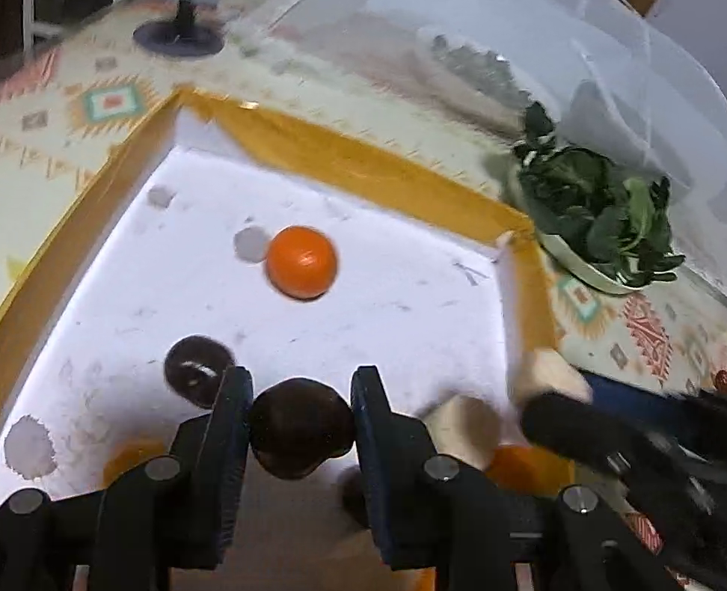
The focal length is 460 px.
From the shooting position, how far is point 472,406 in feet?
0.61

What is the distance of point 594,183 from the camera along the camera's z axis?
1.066 feet

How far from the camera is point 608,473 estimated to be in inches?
4.41

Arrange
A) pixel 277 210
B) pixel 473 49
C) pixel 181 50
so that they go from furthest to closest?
pixel 473 49, pixel 181 50, pixel 277 210

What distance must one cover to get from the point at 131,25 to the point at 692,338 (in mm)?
614

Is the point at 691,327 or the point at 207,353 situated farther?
the point at 691,327

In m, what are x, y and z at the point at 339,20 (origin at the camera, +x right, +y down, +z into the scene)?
(-0.016, -0.246, 0.361)

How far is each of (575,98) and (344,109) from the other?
290mm

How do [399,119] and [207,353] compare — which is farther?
[399,119]

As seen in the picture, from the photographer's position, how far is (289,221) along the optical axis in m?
0.25

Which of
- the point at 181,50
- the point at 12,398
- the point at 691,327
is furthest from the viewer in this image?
the point at 691,327

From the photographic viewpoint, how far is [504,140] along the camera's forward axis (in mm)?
416

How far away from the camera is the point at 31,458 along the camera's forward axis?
0.13 m

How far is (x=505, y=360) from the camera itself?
0.25 meters

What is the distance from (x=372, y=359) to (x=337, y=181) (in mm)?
110

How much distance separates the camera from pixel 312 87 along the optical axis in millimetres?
351

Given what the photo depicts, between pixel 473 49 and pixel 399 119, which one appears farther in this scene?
pixel 473 49

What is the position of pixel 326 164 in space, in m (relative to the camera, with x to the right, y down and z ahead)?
(-0.021, -0.076, 0.259)

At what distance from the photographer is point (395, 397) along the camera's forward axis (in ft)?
0.69

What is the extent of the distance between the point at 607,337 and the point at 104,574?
1.139 ft

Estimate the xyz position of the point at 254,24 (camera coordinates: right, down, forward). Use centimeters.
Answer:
(-9.2, -24.3, 35.2)

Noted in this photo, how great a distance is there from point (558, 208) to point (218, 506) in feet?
1.08

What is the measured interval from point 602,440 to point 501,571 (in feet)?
0.26
